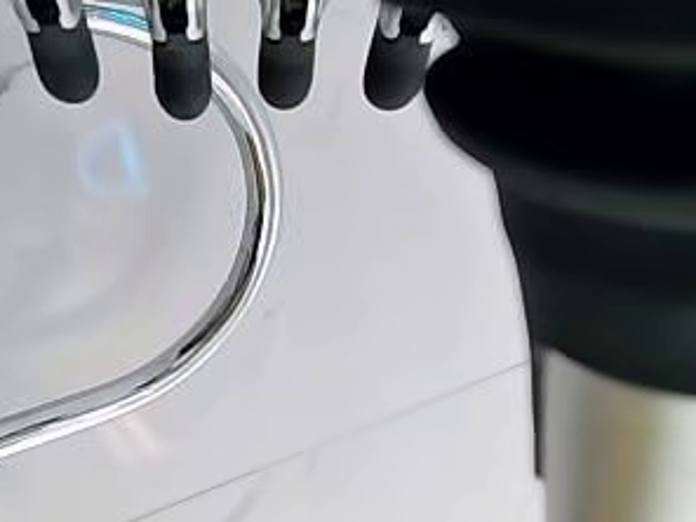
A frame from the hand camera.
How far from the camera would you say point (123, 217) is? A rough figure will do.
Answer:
Approximately 0.46m.
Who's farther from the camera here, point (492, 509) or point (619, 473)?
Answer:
Point (492, 509).
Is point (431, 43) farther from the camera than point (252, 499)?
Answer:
No.
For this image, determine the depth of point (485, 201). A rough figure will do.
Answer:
Looks like 0.61m.
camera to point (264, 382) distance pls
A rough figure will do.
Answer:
0.54m from the camera.
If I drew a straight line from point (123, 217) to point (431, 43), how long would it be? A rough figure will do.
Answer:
~0.35m
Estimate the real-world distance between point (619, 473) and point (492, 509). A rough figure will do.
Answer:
roughly 0.65m
